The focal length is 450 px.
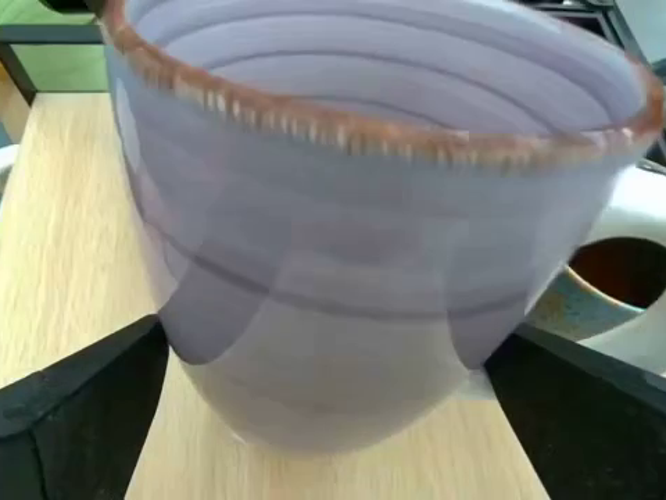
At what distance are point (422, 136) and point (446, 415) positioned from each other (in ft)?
0.423

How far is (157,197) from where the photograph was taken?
6.3 centimetres

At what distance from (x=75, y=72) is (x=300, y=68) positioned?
142mm

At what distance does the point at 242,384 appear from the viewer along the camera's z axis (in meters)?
0.084

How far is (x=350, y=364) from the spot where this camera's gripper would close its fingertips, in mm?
37

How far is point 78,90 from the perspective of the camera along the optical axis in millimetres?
202

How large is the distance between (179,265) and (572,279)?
8.40 inches

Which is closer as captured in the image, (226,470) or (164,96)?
(164,96)

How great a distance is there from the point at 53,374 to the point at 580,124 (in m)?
0.100

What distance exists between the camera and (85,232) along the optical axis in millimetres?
167

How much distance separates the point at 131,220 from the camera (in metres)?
0.172

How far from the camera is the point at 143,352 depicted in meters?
0.088

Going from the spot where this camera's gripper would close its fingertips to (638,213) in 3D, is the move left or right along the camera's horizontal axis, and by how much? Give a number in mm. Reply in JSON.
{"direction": "right", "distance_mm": 49}

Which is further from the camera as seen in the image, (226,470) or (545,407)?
(226,470)

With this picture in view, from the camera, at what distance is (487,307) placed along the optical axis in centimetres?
6.9

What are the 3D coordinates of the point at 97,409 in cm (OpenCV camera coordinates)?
(-3.9, 2.6, 7.1)

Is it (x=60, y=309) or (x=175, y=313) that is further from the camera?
(x=60, y=309)

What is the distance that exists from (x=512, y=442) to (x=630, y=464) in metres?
0.087

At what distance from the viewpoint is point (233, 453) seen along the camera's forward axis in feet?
0.453

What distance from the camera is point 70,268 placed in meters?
0.159

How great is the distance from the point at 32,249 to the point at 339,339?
0.148 metres

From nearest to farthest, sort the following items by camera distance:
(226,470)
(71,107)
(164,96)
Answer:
1. (164,96)
2. (226,470)
3. (71,107)

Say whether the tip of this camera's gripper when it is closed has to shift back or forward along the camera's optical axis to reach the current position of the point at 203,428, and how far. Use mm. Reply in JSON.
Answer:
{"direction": "forward", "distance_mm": 31}

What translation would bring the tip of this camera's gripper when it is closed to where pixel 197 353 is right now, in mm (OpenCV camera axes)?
(-26, 0, -26)

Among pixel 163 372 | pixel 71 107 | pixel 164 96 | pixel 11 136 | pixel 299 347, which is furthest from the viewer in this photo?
pixel 11 136

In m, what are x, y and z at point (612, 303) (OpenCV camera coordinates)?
(0.129, 0.025, 0.222)

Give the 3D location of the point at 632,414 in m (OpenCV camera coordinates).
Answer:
(0.044, 0.024, 0.070)
